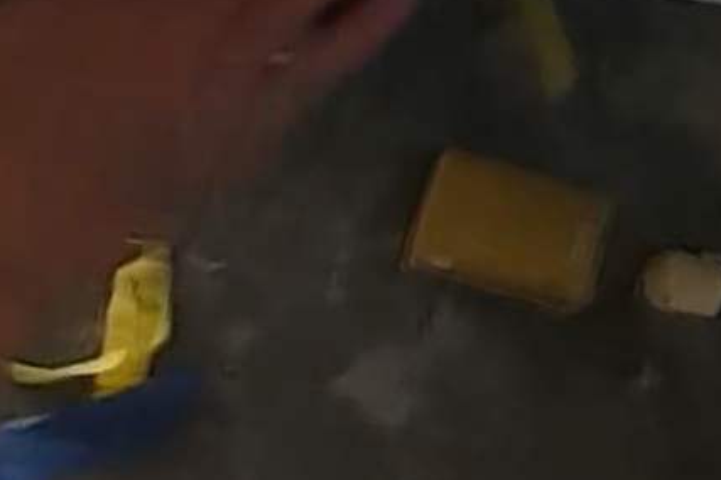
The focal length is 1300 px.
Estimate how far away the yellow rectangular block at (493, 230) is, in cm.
54.6
